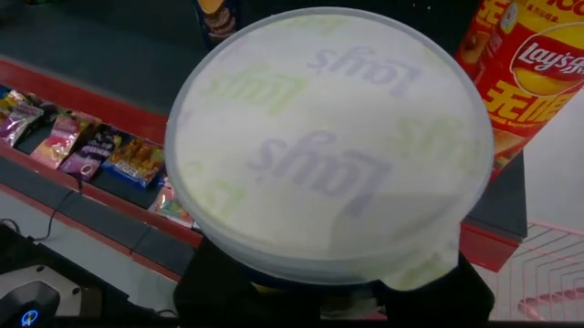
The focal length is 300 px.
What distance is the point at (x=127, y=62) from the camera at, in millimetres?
Approx. 452 mm.

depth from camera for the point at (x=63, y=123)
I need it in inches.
Approx. 35.0 in.

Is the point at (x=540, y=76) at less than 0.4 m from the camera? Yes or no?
Yes.

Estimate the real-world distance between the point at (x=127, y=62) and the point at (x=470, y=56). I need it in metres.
Approx. 0.465 m.

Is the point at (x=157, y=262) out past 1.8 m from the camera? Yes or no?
No.

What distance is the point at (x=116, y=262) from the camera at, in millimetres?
Approx. 1152 mm.

